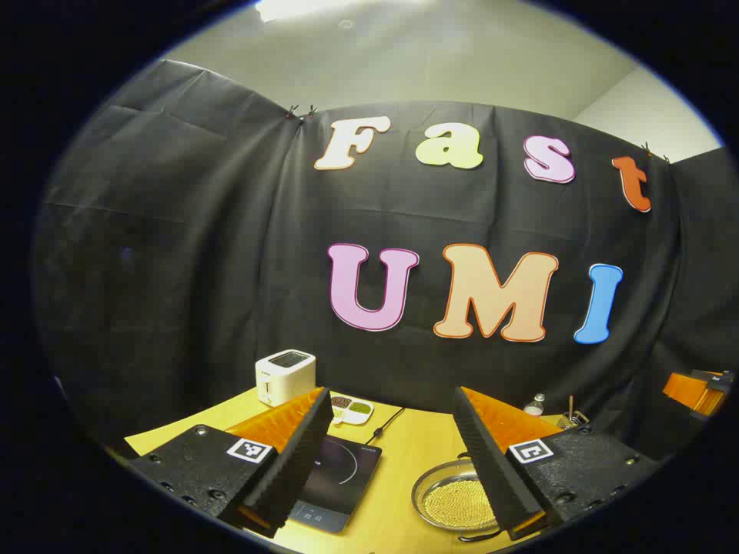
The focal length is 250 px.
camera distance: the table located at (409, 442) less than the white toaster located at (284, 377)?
yes

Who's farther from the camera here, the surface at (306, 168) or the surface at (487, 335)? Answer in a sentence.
I think the surface at (306, 168).

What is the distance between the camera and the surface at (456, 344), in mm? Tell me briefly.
682 mm or so.

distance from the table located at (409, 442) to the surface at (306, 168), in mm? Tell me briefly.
Roughly 1125 mm.

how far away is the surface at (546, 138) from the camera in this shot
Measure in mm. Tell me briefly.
Somewhere near 558 mm.

